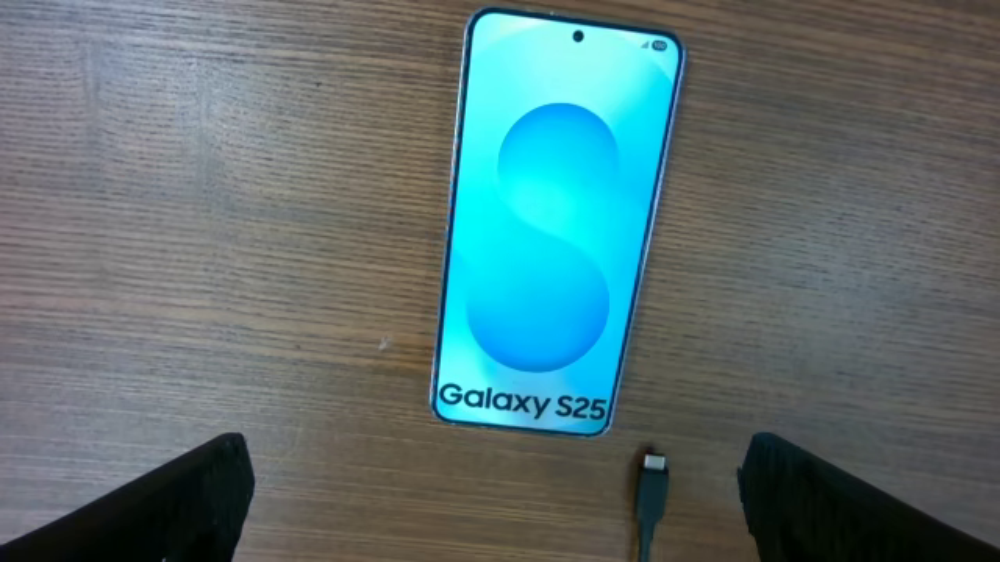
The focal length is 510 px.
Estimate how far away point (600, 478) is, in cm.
21.2
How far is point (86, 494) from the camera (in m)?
0.205
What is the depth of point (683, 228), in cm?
18.5
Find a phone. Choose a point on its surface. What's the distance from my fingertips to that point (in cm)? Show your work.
Where the fingertips would meet: pixel (496, 462), depth ≈ 9.5 cm
Phone: pixel (571, 80), depth ≈ 16.4 cm
Ahead = object depth - fingertip depth = 16.4 - 9.5 = 6.9 cm
Right of the fingertips ≈ 2.4 cm
Down from the fingertips ≈ -9.9 cm
Distance = √(ahead² + right² + down²) = √(6.9² + 2.4² + (-9.9)²) = 12.3 cm
